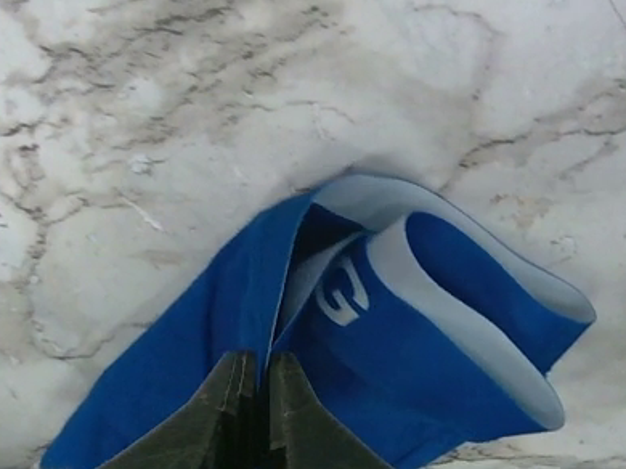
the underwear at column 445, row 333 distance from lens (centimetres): 17.5
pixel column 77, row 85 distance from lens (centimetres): 19.0
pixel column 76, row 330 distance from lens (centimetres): 23.2
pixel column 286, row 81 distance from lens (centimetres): 17.9
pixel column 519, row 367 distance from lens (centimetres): 17.8
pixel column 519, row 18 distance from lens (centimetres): 16.2
